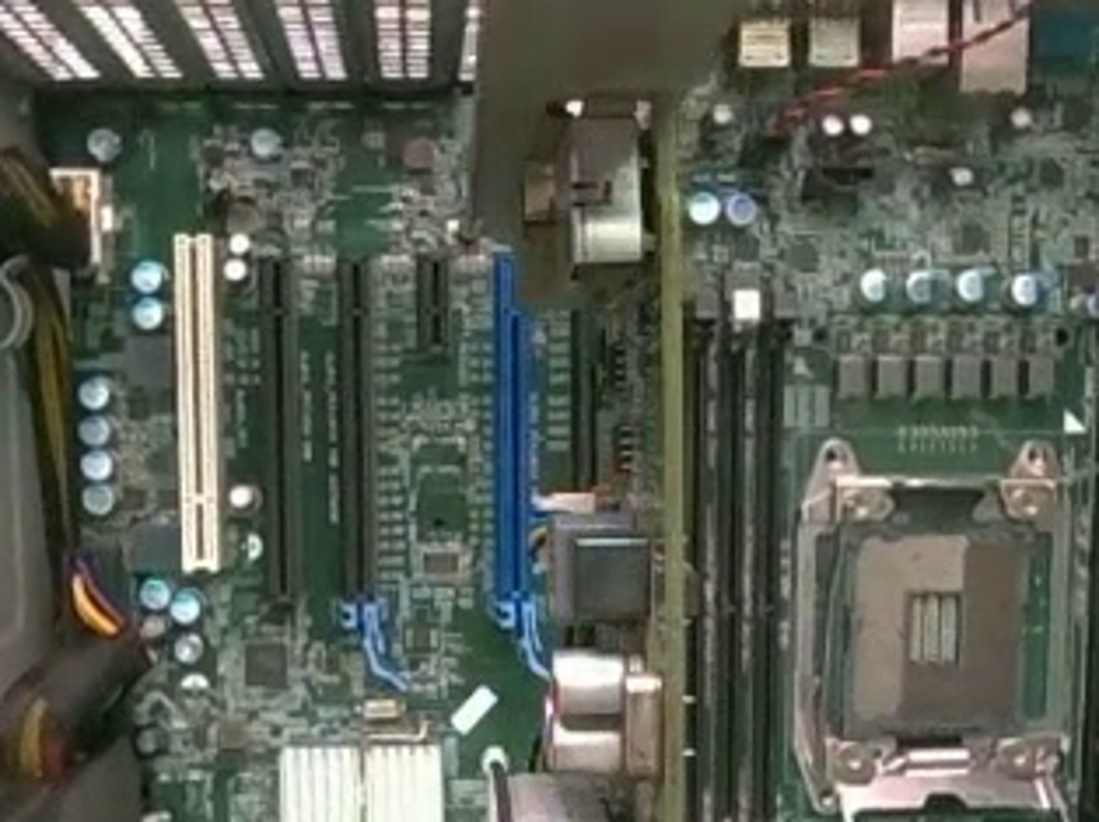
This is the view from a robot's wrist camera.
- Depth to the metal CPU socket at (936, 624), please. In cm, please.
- From where the picture was taken, the metal CPU socket at (936, 624) is about 37.8 centimetres away.
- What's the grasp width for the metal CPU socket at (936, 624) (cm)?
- The real-world width of the metal CPU socket at (936, 624) is close to 4.8 centimetres.
